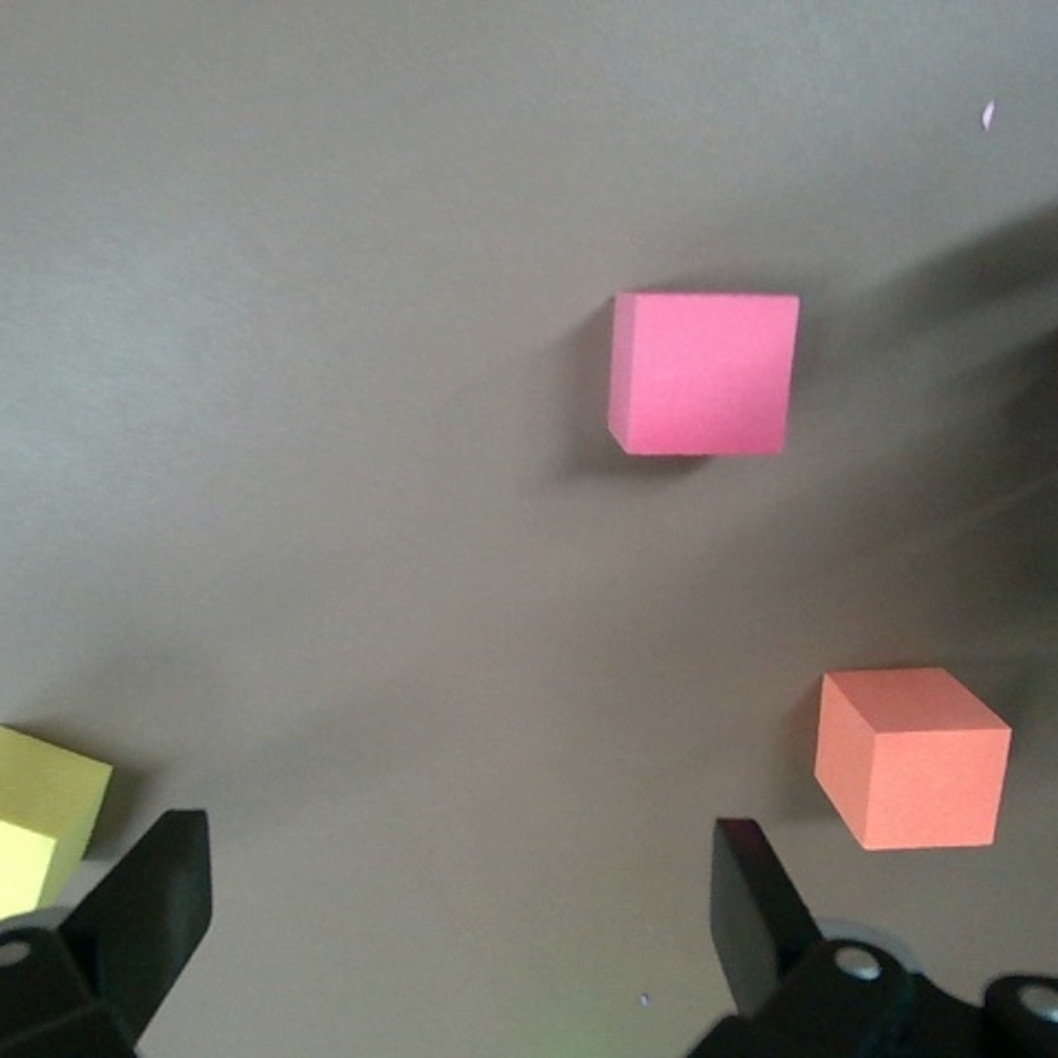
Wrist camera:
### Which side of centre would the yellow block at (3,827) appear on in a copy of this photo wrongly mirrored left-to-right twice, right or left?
Left.

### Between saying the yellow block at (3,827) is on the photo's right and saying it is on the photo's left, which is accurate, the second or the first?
The second.

